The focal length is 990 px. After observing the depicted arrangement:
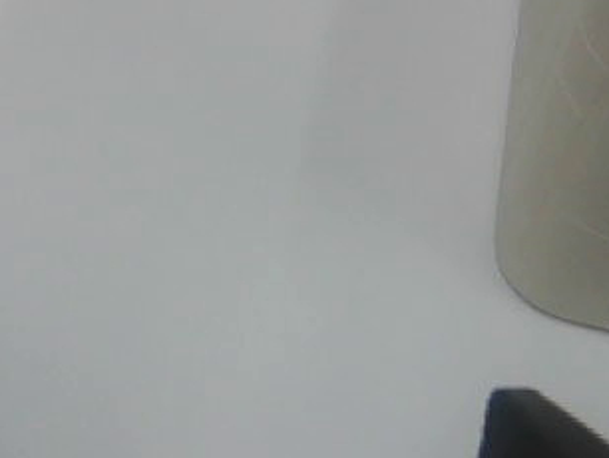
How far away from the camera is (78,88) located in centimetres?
45.4

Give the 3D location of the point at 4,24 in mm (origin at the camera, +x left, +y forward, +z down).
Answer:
(145, 470, -99)

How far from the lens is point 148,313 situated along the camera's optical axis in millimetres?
394

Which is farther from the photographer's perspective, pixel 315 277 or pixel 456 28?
pixel 456 28

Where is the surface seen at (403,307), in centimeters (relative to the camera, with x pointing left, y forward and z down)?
(-4.0, 41.2, 3.2)

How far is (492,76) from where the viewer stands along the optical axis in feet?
1.617

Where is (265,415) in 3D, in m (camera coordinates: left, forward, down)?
(0.015, 0.377, 0.070)

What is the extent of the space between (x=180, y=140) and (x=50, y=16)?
0.099 m

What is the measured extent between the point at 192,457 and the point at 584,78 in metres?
0.188

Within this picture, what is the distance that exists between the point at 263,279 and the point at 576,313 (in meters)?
0.124

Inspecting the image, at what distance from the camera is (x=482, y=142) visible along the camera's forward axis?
46.8 cm

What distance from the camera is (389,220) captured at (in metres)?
0.436

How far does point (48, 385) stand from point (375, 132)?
7.47 inches

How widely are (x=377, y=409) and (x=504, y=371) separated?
5.5 centimetres

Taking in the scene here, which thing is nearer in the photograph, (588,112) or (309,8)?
(588,112)

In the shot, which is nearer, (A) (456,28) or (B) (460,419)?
(B) (460,419)

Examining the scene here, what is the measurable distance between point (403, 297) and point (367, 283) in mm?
15

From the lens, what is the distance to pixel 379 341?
1.319ft

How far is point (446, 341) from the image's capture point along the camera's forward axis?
0.406 m

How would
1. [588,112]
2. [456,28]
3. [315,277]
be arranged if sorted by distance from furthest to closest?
[456,28] > [315,277] > [588,112]

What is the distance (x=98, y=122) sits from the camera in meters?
0.444

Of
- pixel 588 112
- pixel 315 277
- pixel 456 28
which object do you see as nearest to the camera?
pixel 588 112

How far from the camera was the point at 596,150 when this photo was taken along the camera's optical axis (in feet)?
1.107
